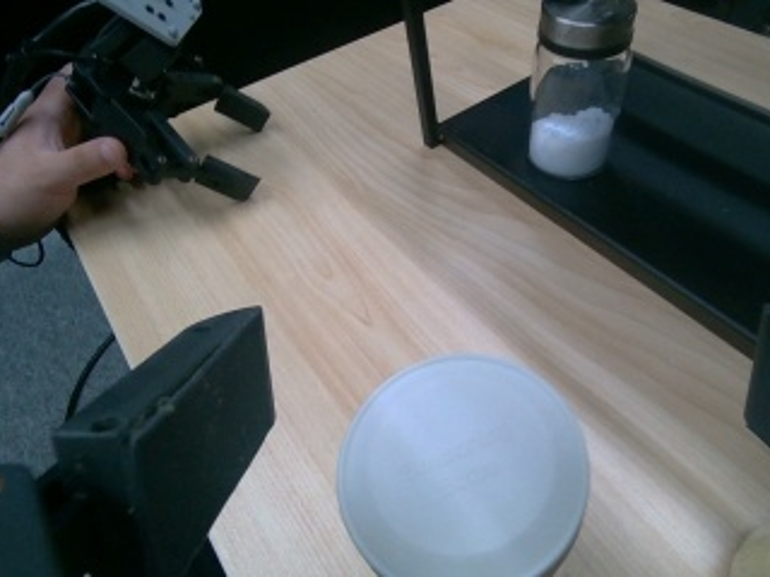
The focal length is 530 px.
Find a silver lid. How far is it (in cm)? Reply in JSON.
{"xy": [583, 25], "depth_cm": 26.5}
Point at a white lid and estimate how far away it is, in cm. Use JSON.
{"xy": [463, 467], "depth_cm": 10.2}
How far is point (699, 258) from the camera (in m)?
0.290
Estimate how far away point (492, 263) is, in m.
0.312
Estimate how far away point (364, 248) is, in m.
0.326
